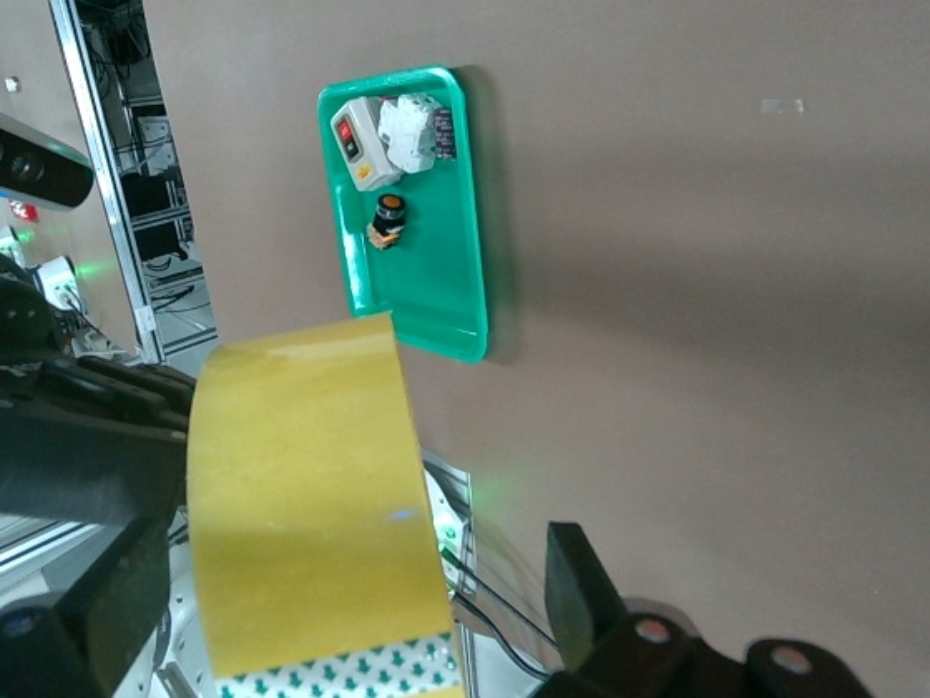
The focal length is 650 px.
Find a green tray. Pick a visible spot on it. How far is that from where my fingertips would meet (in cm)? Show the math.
Where the fingertips would meet: at (363, 535), depth ≈ 16.4 cm
Green tray: at (425, 281), depth ≈ 81.0 cm
Forward = object depth − fingertip depth = 81.0 − 16.4 = 64.6 cm
Right of the fingertips ≈ 3.6 cm
Down from the fingertips ≈ -8.5 cm
Straight-line distance = √(forward² + right² + down²) = √(64.6² + 3.6² + (-8.5)²) = 65.3 cm
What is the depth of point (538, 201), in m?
0.651
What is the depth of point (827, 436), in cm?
50.2
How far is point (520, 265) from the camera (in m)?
0.695
